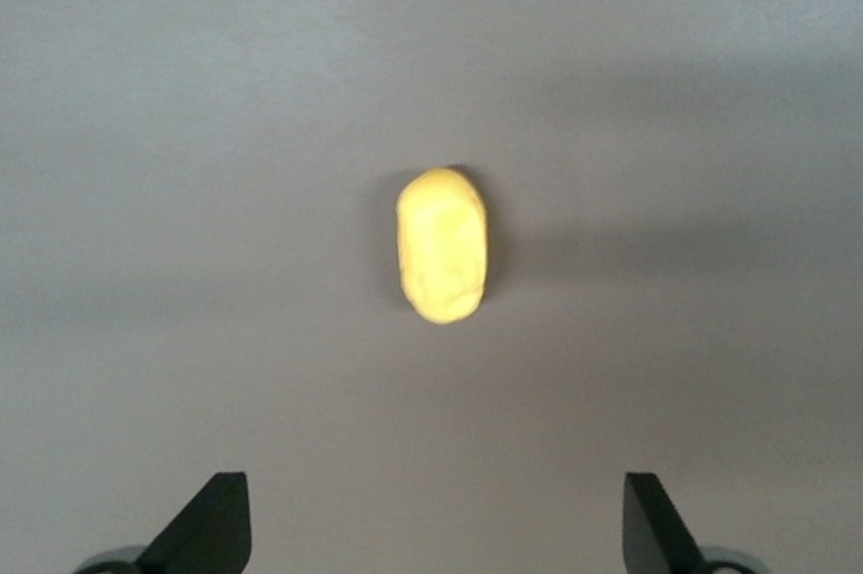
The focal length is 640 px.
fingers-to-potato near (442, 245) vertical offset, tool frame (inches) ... 2.4 up
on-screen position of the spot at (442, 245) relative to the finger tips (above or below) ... above
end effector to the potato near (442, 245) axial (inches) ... 7.9
